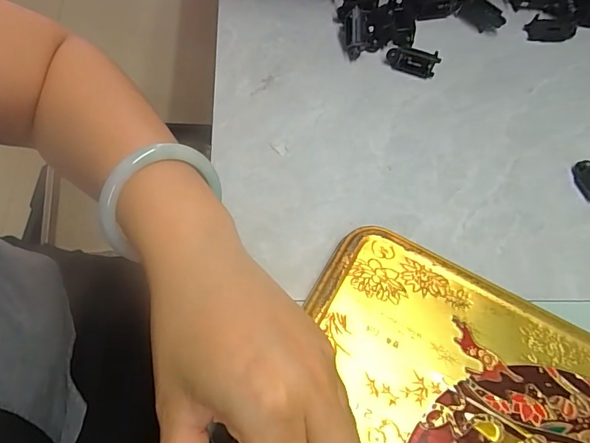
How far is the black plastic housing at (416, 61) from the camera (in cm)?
31.0
